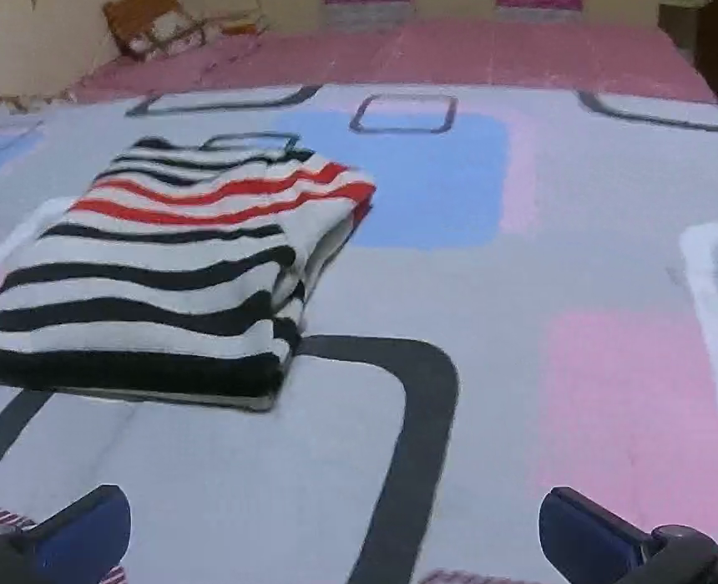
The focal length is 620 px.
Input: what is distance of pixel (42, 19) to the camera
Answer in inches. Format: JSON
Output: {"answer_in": 61.6}
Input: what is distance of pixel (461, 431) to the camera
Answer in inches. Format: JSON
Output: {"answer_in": 11.7}
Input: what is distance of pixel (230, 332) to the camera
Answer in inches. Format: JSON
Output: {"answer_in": 12.5}
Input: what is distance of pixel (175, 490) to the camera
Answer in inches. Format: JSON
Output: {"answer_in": 10.9}
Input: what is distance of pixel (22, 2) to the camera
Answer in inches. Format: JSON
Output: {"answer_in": 57.9}
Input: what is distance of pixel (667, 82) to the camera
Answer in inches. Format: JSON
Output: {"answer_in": 56.9}
